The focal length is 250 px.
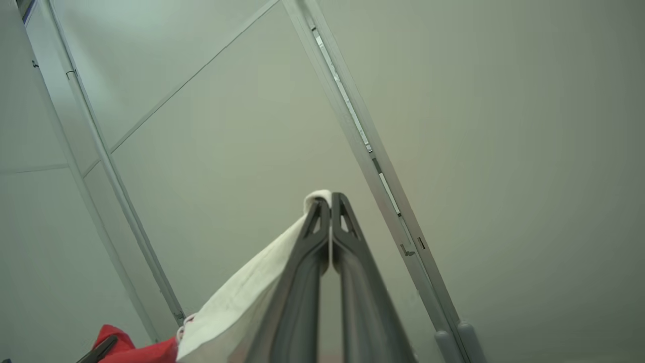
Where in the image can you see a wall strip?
(101, 177)

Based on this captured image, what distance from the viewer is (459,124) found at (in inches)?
17.05

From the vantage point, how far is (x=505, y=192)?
1.406 feet

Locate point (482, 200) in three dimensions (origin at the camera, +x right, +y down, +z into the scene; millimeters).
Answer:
(287, 38, 442)

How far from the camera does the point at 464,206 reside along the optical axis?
1.489 feet

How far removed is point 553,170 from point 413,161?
223 mm

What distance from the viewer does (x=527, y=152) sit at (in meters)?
0.409

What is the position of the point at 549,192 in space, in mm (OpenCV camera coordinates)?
(384, 23, 410)

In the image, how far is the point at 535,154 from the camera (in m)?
0.406

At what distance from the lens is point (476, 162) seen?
1.420ft

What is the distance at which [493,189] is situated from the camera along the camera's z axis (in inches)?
17.06

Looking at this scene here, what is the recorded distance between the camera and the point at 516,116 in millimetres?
407
